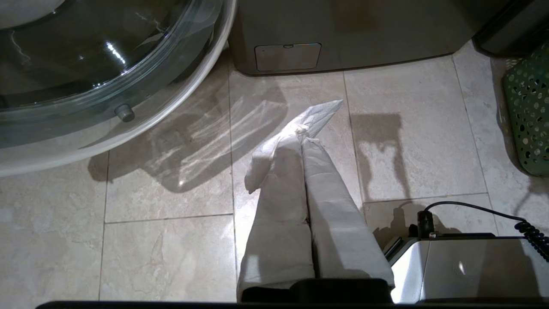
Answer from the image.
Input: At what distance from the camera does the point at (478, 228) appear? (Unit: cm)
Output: roughly 71.4 cm
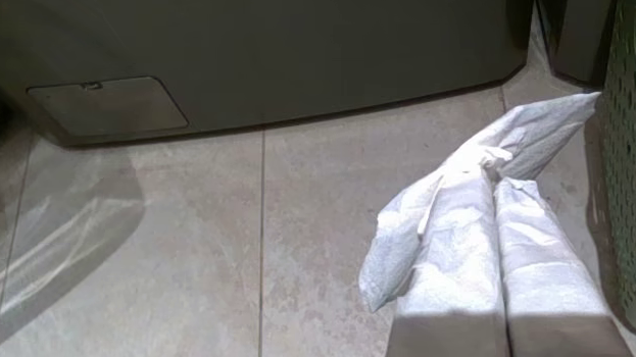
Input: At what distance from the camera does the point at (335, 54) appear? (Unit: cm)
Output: roughly 83.4 cm
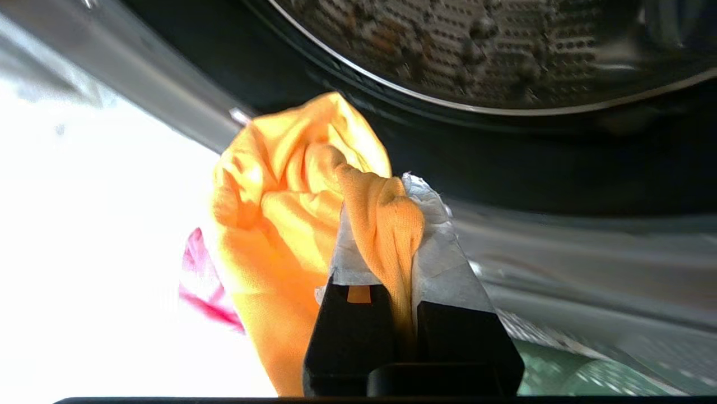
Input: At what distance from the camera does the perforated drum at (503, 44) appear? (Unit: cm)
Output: roughly 46.6 cm
